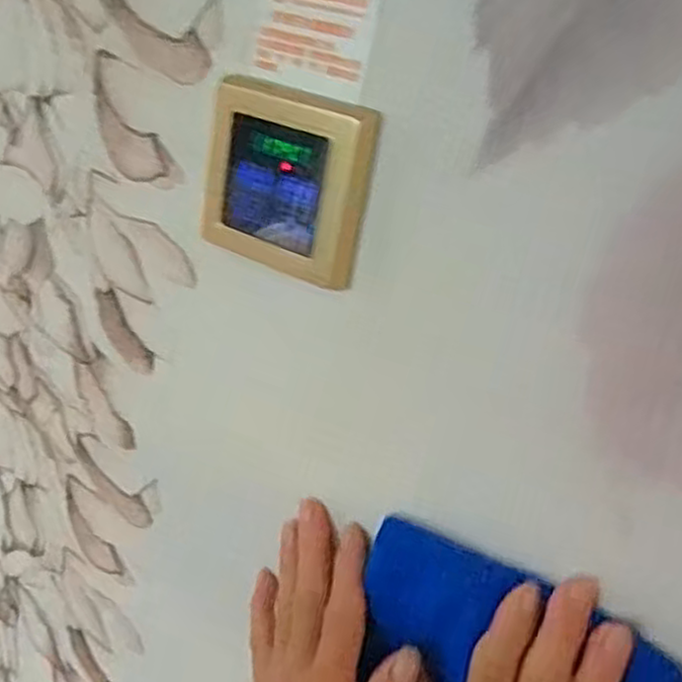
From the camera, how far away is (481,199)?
1.007 feet

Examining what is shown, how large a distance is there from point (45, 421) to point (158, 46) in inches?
11.36

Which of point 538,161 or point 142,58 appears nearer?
point 538,161

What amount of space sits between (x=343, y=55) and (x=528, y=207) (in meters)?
0.105

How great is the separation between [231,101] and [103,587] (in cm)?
38.5

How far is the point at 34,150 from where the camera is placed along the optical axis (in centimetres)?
44.5

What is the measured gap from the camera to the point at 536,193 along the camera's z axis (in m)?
0.296

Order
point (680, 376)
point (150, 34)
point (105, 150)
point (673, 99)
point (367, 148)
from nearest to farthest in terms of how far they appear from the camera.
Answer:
point (673, 99) < point (680, 376) < point (367, 148) < point (150, 34) < point (105, 150)

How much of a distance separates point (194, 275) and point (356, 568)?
0.585 ft

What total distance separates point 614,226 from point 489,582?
0.173m

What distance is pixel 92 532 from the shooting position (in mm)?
529

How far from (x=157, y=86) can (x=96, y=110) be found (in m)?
0.054

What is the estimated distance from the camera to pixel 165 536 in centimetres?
49.5

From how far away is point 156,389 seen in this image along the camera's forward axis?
17.72 inches

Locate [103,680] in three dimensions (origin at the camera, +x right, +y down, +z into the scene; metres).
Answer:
(-0.187, 0.265, 0.582)

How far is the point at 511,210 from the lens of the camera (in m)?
0.302

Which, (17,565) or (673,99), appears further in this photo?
(17,565)

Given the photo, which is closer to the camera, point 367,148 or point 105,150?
point 367,148

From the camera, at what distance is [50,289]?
47.8cm

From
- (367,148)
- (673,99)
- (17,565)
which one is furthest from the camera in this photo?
(17,565)

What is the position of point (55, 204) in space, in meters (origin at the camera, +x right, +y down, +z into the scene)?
(-0.181, -0.086, 0.447)

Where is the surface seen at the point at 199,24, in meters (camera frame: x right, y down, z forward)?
(-0.070, -0.157, 0.348)

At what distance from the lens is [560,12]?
0.884 feet
